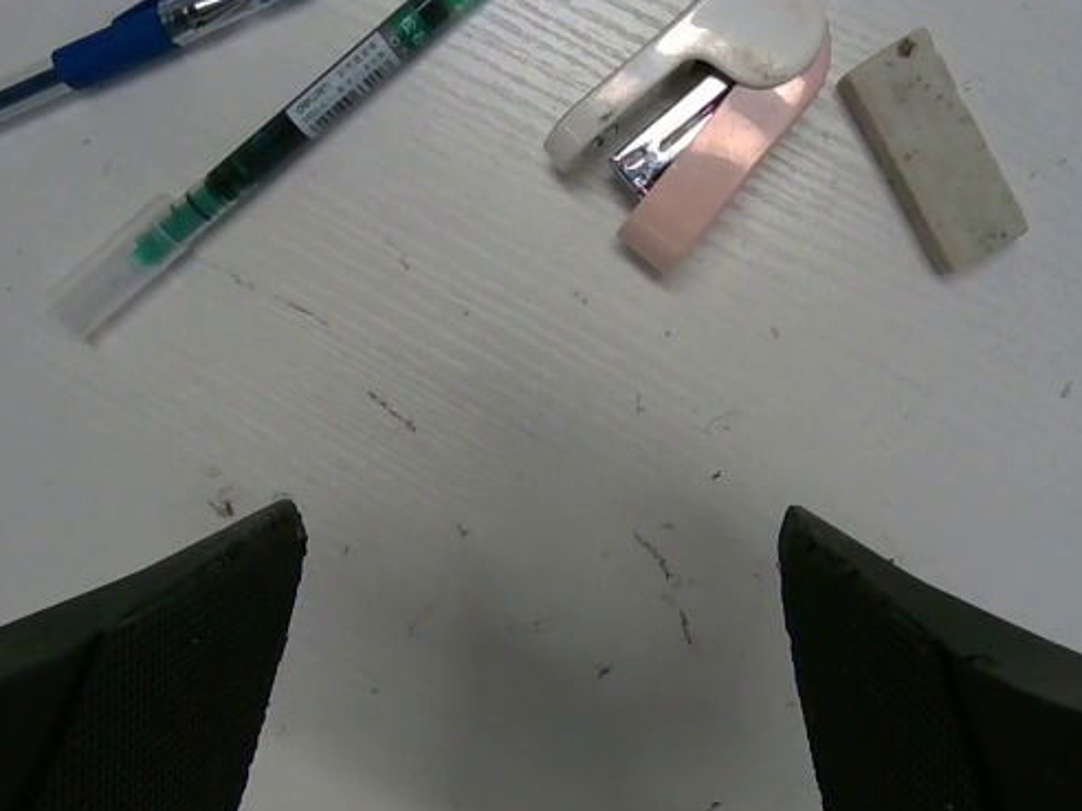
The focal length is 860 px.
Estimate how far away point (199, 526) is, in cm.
23.8
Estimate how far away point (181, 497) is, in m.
0.24
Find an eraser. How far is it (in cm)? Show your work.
Position in the image: (909, 108)
Edges: (880, 54), (986, 256)
Apparent span = sqrt((986 - 880)^2 + (256 - 54)^2) = 228 px
True span ≈ 5.3 cm
Distance = focal length * true span / apparent span = 860 * 5.3 / 228 = 20.0 cm
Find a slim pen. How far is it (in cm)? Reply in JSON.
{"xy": [166, 227], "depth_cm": 21.7}
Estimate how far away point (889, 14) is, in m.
0.20
